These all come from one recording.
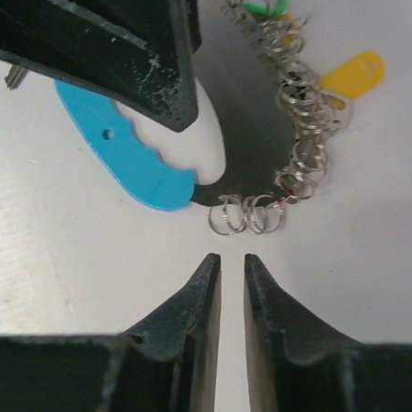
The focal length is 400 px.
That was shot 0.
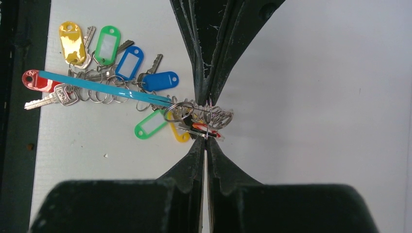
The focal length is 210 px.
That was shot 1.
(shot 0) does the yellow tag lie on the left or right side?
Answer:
right
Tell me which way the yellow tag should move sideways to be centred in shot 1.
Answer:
right
